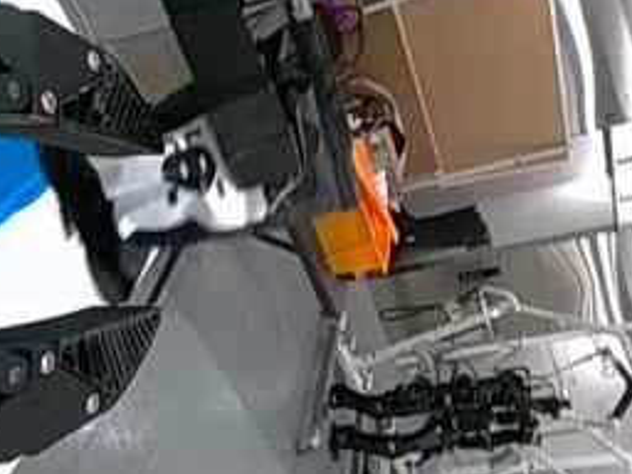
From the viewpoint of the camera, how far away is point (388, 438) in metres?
3.117

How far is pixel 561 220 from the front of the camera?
462.5cm

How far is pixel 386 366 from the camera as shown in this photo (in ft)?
14.097

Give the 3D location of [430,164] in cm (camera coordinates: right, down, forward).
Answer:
(78.3, -49.7, 362.2)

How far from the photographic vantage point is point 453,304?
3566 millimetres

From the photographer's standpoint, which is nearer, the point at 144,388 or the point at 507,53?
the point at 144,388

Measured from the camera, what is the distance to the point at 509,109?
3.348 metres

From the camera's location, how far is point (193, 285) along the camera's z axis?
219.3 centimetres

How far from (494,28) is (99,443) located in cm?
290.9

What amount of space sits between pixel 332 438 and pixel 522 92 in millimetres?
2415

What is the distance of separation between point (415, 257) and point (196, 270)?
122.27 inches

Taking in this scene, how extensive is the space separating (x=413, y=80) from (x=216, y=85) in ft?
10.629

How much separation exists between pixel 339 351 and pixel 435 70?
6.074 ft

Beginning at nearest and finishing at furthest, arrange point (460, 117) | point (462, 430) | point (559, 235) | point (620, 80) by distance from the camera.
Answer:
1. point (462, 430)
2. point (460, 117)
3. point (620, 80)
4. point (559, 235)

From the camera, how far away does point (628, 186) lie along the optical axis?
4096mm

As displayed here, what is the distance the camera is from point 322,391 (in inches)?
121.34

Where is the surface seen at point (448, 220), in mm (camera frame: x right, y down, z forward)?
(1286, -157, 5172)

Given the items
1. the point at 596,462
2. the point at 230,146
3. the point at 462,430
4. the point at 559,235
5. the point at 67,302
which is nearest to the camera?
the point at 230,146

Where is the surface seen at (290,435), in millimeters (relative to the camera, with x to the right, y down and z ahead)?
(-129, 1003, 2719)

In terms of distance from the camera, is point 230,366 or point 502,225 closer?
point 230,366

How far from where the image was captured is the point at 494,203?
4933 millimetres

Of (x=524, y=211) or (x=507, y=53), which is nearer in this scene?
(x=507, y=53)

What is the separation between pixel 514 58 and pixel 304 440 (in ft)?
8.212
